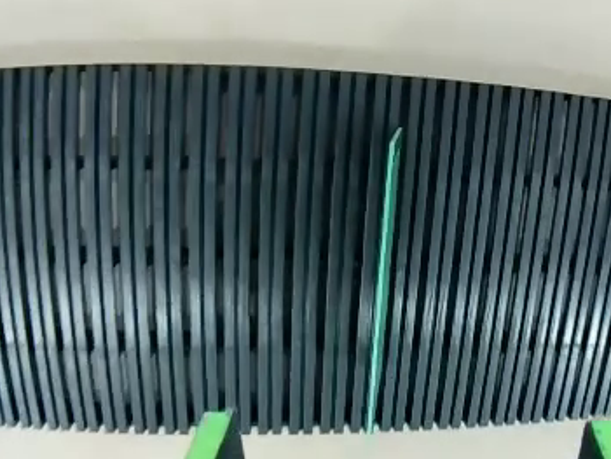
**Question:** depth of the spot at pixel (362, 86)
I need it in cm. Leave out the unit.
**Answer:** 26.7

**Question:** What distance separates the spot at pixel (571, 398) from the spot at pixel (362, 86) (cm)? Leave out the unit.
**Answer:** 20.4

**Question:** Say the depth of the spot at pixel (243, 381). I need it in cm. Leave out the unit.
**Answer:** 29.6

